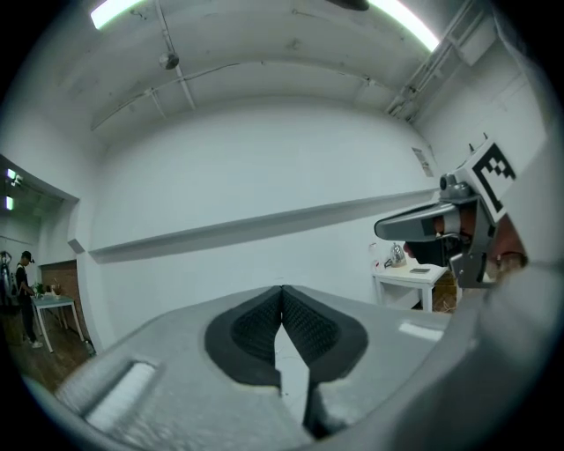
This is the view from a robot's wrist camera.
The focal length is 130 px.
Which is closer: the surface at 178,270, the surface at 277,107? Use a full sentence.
Of the two, the surface at 178,270 and the surface at 277,107, the one nearest the camera is the surface at 178,270.
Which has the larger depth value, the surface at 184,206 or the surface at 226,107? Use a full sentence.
Of the surface at 184,206 and the surface at 226,107, the one sitting further away is the surface at 226,107.
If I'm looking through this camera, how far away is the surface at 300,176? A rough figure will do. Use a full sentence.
From where the picture was taken, the surface at 300,176 is about 1.10 m away.
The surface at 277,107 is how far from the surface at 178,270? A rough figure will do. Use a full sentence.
From the surface at 178,270 to the surface at 277,107 it is 2.03 m.
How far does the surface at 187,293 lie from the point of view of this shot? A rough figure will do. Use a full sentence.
In this image, the depth of the surface at 187,293 is roughly 0.94 m.
